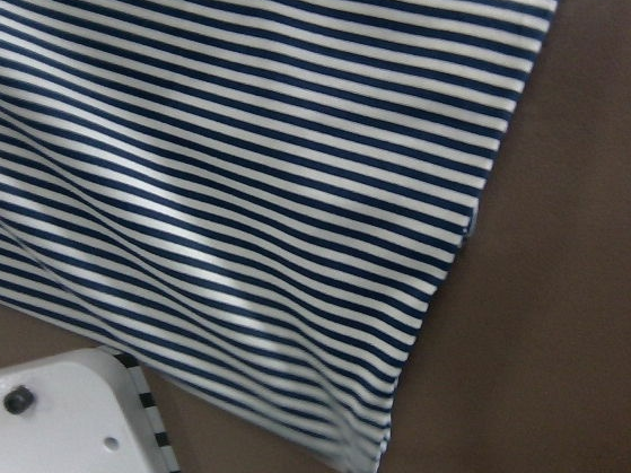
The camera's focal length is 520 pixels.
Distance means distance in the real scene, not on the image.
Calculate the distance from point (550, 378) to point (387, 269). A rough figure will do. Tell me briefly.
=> Estimated: 0.08 m.
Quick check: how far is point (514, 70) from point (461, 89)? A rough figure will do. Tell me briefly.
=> Estimated: 0.02 m.
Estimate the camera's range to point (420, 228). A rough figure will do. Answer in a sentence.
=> It's about 0.20 m away.
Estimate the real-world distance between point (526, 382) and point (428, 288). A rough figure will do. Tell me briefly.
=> About 0.06 m apart.
